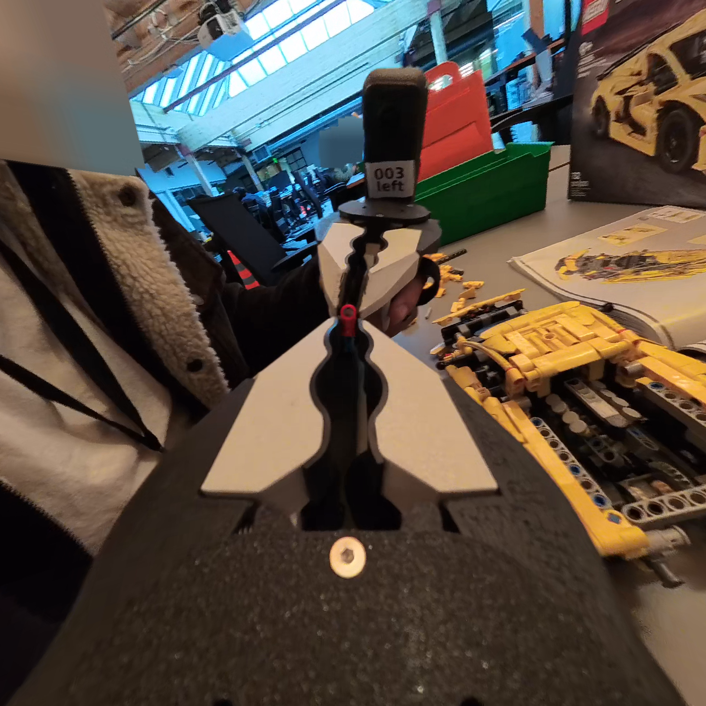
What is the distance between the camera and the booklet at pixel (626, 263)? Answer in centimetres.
31.9 centimetres.
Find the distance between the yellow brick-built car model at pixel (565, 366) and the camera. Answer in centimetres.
16.9 centimetres.
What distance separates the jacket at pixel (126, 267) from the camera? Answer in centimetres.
24.0 centimetres.
